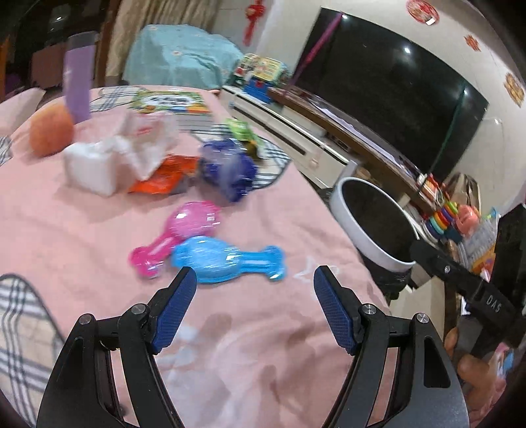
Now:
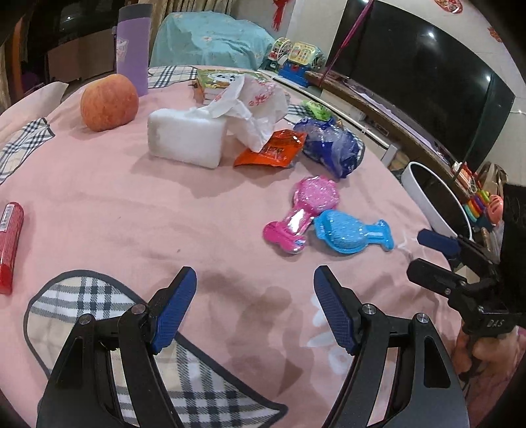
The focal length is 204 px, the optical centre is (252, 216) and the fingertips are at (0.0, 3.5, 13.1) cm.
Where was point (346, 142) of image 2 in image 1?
[238, 163]
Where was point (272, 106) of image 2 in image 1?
[163, 133]
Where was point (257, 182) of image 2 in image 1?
[141, 209]
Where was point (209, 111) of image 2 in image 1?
[100, 146]
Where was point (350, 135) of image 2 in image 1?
[247, 155]
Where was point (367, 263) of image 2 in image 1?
[234, 294]
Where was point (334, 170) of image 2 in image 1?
[225, 193]
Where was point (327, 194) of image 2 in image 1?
[200, 220]
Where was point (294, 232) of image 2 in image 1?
[154, 258]
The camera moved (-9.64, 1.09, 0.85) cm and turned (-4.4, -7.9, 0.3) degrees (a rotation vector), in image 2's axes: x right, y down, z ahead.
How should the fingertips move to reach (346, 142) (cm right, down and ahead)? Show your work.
In image 1: (238, 163)
Lens distortion: too large to triangulate
Depth ≈ 20.6 cm
Right of the camera ≈ 10.9 cm
Down from the camera ≈ -8.6 cm
From the fingertips = (right, down, depth) - fingertips = (10.9, -8.6, 20.6) - (0.0, 3.5, 13.1) = (10.9, -12.1, 7.5) cm
Between the fingers? no
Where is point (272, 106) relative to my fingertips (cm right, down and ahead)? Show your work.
In image 1: (163, 133)
Lens distortion: too large to triangulate
Depth ≈ 19.6 cm
Right of the camera ≈ 2.1 cm
Down from the camera ≈ -11.9 cm
From the fingertips = (right, down, depth) - fingertips = (2.1, -11.9, 19.6) - (0.0, 3.5, 13.1) = (2.1, -15.4, 6.5) cm
Between the fingers? no
